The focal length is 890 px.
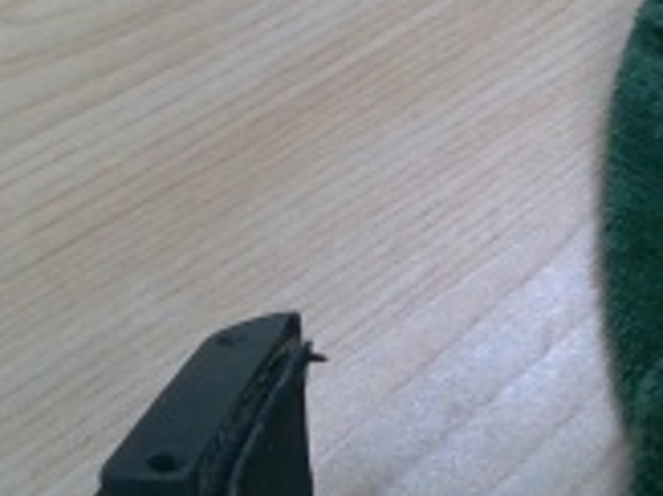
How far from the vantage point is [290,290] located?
0.148 metres

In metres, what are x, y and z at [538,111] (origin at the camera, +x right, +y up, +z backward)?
(0.038, 0.025, -0.159)

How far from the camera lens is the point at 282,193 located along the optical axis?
15.6 cm

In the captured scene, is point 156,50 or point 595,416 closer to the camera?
point 595,416

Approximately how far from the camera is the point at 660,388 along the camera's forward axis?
0.125m

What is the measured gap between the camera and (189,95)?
6.55 inches

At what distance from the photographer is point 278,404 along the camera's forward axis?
0.288 ft

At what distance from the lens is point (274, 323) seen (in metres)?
0.095

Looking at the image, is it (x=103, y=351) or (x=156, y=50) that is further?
(x=156, y=50)

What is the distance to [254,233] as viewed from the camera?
153mm

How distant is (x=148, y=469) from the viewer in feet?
0.231

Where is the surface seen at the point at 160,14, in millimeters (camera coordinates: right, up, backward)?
(-31, 43, -175)

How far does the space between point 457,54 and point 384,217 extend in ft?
0.118

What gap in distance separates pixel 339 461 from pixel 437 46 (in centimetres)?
7.9

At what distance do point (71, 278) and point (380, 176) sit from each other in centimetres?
5.4

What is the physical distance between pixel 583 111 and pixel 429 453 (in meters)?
0.069

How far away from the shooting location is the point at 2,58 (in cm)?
17.3

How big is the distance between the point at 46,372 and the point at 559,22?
11.0 centimetres

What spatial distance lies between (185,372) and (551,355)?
0.237ft

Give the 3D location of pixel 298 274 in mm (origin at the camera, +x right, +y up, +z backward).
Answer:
(-5, -5, -150)

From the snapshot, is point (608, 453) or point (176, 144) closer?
point (608, 453)
